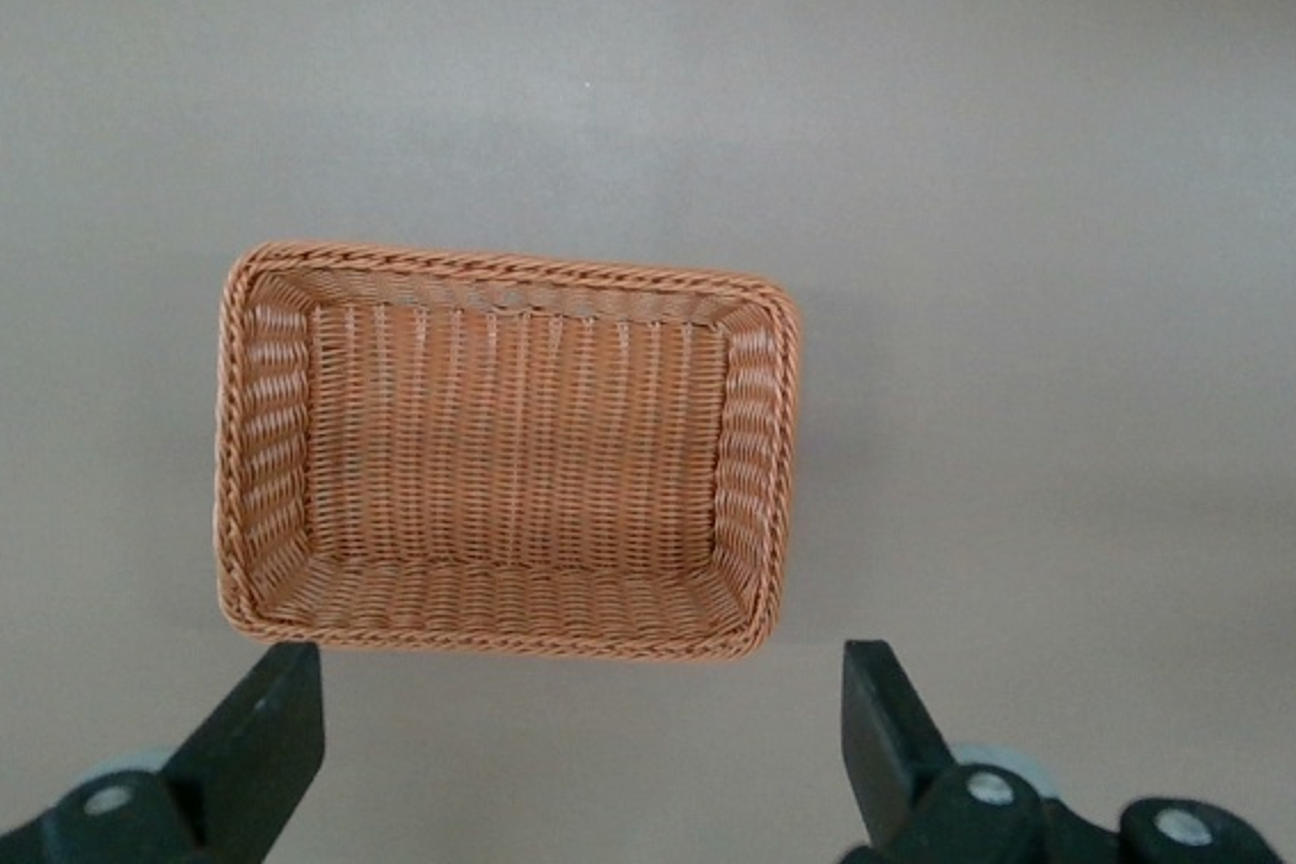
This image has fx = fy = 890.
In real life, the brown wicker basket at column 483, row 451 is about 340 mm long.
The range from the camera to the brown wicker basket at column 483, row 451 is 595 mm.
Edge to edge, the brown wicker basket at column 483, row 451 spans 240 mm.
